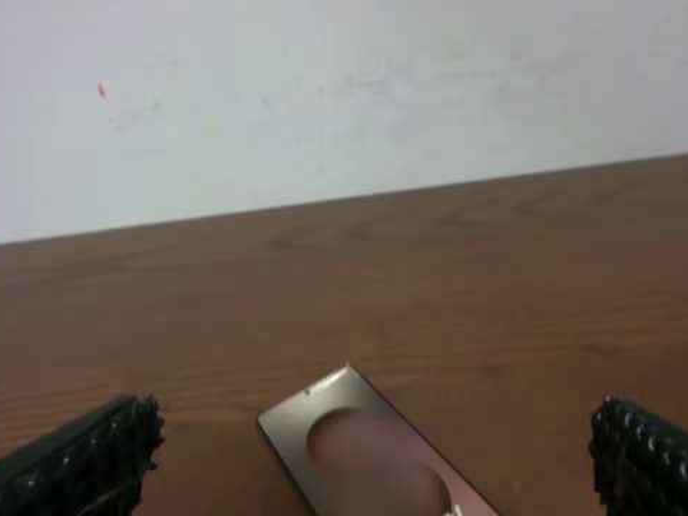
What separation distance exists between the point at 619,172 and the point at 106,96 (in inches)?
25.49

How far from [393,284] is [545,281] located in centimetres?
14.0

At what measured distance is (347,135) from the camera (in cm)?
58.6

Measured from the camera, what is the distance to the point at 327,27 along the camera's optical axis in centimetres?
52.7

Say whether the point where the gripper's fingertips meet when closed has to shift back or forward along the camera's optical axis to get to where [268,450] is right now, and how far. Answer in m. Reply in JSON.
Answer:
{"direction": "forward", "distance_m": 0.198}

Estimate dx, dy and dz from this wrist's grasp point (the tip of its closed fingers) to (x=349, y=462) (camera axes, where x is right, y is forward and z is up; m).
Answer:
(-0.003, 0.180, -0.087)

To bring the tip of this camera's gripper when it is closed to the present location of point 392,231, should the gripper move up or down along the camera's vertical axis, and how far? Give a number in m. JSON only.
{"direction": "up", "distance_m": 0.064}

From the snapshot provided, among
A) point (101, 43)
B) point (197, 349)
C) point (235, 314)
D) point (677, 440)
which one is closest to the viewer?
point (677, 440)

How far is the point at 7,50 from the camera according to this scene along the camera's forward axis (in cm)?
51.1

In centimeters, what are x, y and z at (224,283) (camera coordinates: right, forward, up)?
(-11.8, 47.3, -2.5)

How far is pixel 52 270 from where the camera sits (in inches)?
20.98

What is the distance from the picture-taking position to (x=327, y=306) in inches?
16.51

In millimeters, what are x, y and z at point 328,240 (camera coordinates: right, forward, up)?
(-16, 528, 20)

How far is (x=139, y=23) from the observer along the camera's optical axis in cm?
51.0

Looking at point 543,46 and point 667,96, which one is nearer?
point 543,46

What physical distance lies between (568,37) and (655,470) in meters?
0.61

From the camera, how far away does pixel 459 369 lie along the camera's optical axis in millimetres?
334

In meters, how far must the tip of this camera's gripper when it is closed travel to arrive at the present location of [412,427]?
0.21

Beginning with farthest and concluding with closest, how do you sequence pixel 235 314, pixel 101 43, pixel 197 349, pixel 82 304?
pixel 101 43, pixel 82 304, pixel 235 314, pixel 197 349

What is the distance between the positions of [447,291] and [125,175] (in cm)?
41.7

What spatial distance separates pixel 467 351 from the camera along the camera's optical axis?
1.139ft

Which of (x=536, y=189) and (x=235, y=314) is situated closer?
(x=235, y=314)

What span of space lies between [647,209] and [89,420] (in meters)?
0.59

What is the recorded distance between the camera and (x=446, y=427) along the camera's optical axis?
0.29 m

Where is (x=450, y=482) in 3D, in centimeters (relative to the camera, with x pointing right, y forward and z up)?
(6.0, 25.8, -12.7)

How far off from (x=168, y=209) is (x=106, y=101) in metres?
0.14

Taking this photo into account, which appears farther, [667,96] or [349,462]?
[667,96]
